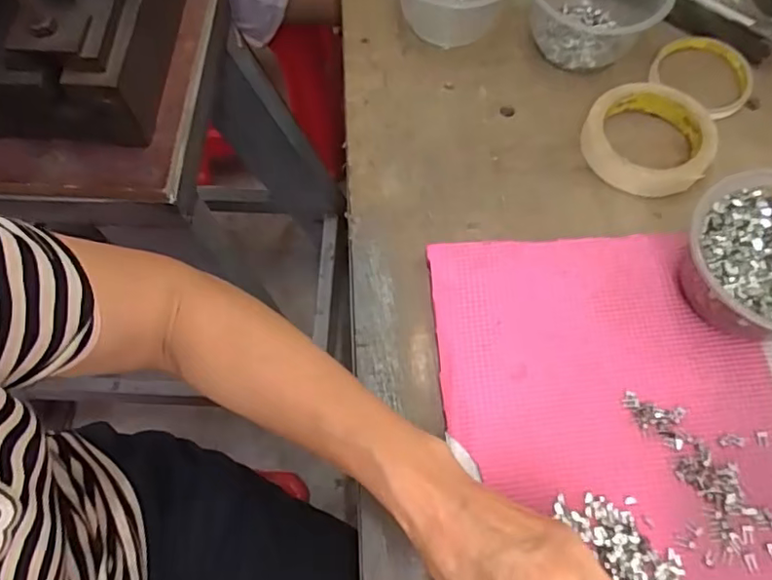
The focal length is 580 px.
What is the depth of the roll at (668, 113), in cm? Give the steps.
Opposite edges: (579, 140), (718, 140)
Actual span: about 11.2 cm
Apparent span = 718 - 579 = 139 px
Distance = focal length * actual span / apparent span = 580 * 11.2 / 139 = 46.7 cm
